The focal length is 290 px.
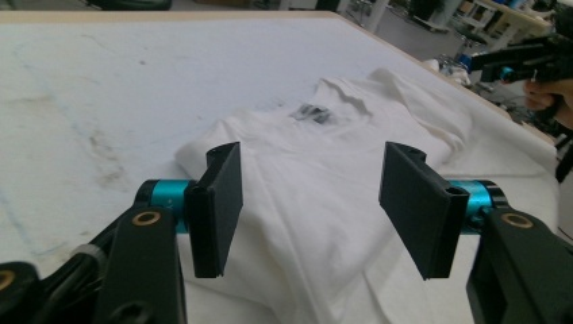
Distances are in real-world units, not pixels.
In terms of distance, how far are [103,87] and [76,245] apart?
0.157m

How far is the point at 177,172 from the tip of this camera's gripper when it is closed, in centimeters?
13.5

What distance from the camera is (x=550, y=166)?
1.419 ft

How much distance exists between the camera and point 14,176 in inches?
6.92

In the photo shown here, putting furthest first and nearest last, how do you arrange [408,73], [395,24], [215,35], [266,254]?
[395,24] → [408,73] → [215,35] → [266,254]

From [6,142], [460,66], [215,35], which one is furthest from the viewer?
[460,66]

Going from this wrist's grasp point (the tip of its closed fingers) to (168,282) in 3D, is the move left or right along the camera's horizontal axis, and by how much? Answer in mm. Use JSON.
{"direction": "left", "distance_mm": 31}

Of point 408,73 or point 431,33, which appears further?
point 431,33

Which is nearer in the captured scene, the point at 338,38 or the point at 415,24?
the point at 338,38

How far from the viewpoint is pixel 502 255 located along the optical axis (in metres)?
0.060

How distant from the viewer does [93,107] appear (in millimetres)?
236

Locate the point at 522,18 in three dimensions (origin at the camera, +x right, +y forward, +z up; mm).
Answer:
(2124, 2625, 1299)

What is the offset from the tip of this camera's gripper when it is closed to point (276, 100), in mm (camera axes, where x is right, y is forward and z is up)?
(-21, 214, 76)

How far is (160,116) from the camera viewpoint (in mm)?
252

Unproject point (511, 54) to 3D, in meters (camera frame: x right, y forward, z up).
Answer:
(0.298, 0.385, 0.143)

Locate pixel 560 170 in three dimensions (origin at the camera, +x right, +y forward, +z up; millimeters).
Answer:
(401, 427, -13)

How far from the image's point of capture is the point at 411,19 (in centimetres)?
395.0

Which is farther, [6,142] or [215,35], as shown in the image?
[215,35]

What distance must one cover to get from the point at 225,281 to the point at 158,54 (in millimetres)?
267

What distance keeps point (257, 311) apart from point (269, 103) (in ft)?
0.710

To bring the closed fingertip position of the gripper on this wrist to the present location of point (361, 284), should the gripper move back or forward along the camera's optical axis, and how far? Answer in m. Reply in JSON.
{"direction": "forward", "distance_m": 0.080}

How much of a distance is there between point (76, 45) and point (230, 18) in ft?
0.801

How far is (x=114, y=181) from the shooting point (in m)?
0.193

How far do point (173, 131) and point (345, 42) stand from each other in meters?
0.431

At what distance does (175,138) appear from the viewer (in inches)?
9.41

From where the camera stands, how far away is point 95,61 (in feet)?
0.921

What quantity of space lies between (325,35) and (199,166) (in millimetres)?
444
